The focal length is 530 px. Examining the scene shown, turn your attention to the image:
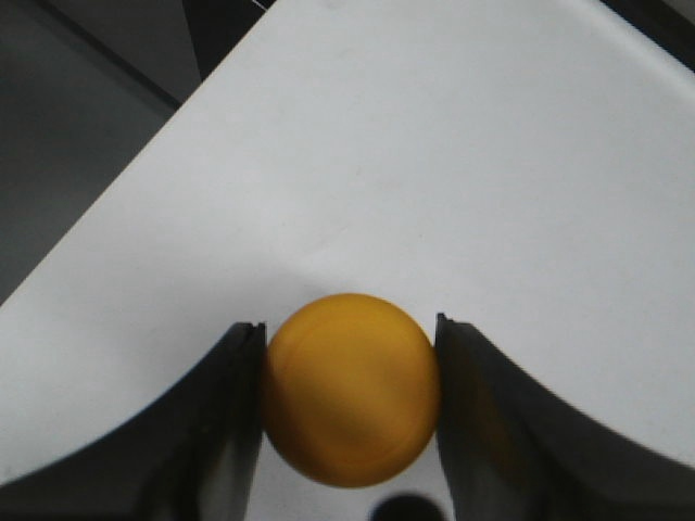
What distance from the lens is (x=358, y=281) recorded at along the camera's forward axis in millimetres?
191

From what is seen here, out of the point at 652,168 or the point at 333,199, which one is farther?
the point at 652,168

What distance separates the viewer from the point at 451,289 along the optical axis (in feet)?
0.64

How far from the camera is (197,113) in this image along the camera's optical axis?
0.636ft

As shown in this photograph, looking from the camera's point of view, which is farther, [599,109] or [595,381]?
[599,109]

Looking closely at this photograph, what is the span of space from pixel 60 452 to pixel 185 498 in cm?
12.6

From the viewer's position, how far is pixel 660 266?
209 millimetres

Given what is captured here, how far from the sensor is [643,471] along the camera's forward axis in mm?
65

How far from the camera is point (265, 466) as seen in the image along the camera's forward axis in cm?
17.6

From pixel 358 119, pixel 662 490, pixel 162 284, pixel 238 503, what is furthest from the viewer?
pixel 358 119

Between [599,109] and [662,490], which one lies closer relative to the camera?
[662,490]

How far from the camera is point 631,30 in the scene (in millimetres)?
228

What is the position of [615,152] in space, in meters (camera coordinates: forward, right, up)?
(0.215, 0.107, 0.034)

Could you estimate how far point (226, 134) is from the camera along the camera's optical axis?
194 mm

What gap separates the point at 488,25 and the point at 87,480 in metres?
0.21

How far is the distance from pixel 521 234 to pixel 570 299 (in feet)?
0.10

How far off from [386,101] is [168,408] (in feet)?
0.50

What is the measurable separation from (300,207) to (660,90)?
0.522 feet

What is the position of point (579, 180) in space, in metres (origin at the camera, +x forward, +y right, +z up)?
(0.211, 0.091, 0.022)

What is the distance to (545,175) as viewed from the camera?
0.21 metres

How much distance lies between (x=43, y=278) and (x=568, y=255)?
0.612 ft

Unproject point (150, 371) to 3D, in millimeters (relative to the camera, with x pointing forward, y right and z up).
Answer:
(176, -65, -44)

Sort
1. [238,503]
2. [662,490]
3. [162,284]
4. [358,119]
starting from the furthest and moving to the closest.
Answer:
[358,119]
[162,284]
[238,503]
[662,490]
